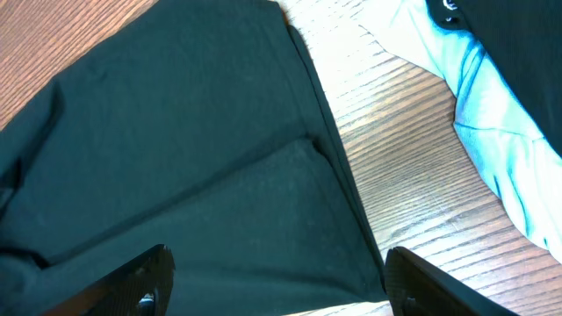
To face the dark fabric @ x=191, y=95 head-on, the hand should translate 8 centimeters left and 1 centimeter up.
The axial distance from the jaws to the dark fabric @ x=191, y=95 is 19 centimeters.
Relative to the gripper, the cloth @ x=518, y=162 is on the right.
